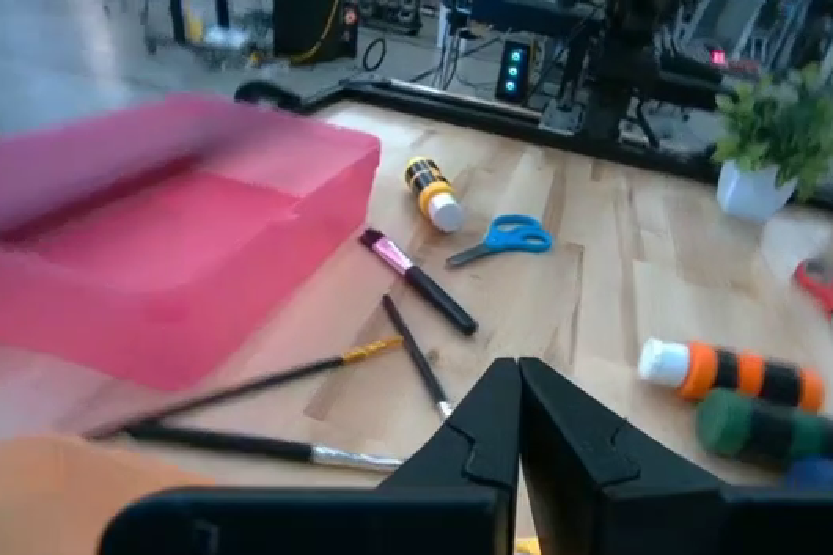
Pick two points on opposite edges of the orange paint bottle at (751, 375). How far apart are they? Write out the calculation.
True span ≈ 10.7 cm
Edge pixels: (638, 366), (823, 382)
Span in the image = √((823 − 638)² + (382 − 366)²) = 186 px
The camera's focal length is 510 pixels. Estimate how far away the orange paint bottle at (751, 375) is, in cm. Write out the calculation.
Distance from the camera = focal length × true span / span in the image = 510 × 10.7 / 186 = 29.3 cm
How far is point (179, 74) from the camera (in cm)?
356.4
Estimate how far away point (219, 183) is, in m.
0.443
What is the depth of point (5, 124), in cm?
245.1
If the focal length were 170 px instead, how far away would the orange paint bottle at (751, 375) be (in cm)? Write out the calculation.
Distance from the camera = focal length × true span / span in the image = 170 × 10.7 / 186 = 9.8 cm
